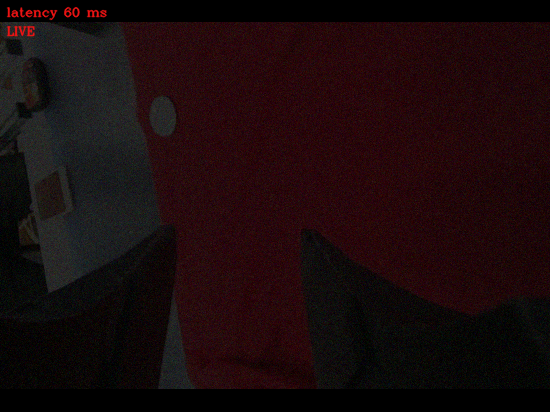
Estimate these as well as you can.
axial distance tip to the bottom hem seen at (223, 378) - 2.5cm
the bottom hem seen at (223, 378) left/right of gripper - left
